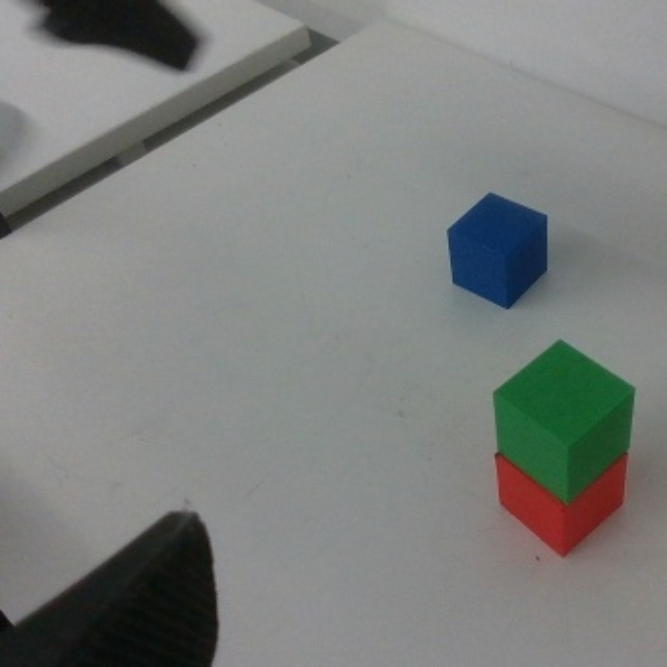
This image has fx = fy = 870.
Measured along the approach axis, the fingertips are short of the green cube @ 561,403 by 0.291 meters.
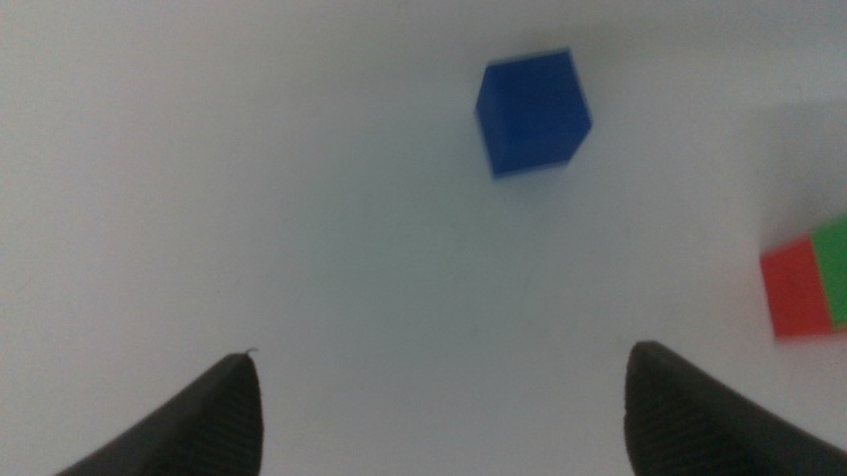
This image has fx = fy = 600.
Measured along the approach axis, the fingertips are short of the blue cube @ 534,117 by 0.241 meters.
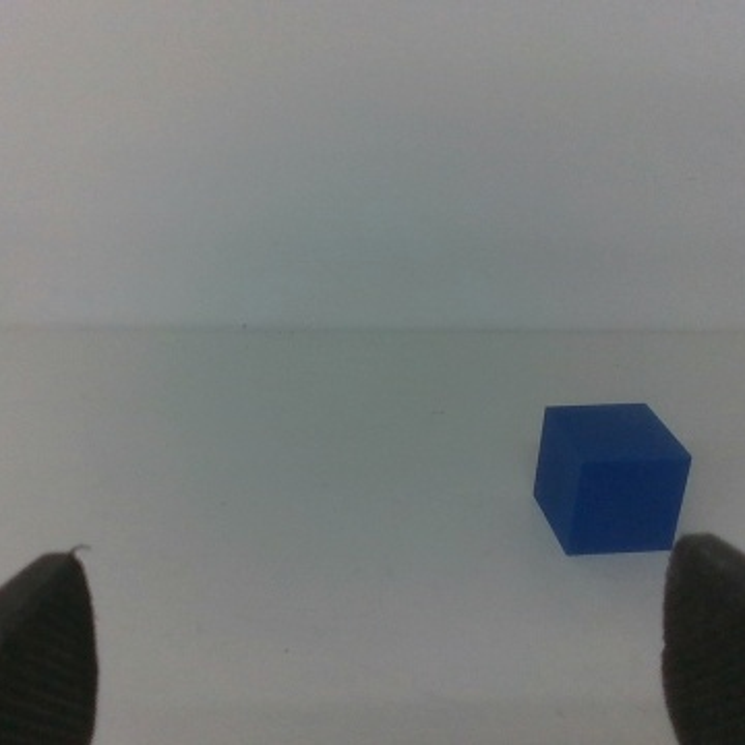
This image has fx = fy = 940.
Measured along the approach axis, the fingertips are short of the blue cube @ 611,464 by 0.265 meters.
